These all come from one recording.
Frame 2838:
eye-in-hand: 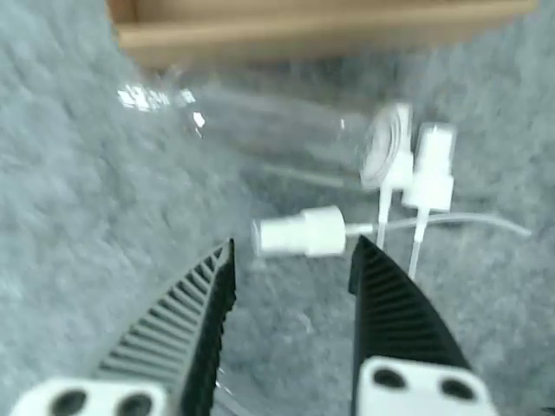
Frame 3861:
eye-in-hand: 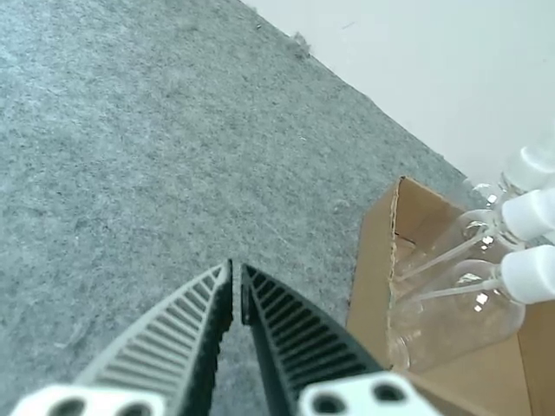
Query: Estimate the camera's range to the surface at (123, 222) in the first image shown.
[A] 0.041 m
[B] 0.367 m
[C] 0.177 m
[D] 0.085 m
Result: C
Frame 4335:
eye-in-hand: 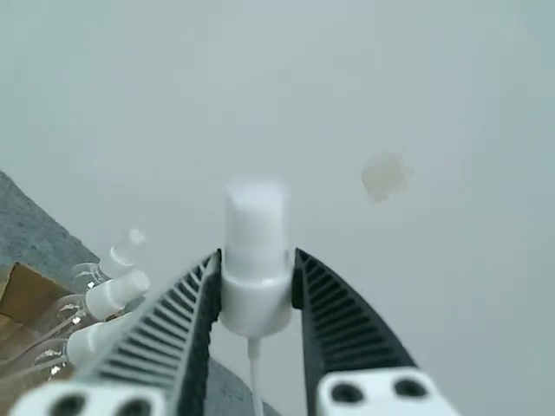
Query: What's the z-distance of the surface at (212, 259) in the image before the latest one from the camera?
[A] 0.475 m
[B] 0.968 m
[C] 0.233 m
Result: C
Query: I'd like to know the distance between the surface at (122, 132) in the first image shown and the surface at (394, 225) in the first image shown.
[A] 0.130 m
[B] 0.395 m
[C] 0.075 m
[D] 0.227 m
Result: A
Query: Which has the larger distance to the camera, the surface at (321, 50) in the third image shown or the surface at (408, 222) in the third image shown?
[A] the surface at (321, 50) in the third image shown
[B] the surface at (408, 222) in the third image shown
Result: B
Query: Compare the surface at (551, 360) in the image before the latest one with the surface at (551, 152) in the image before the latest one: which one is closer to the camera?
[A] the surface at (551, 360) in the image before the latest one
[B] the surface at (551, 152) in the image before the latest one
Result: B
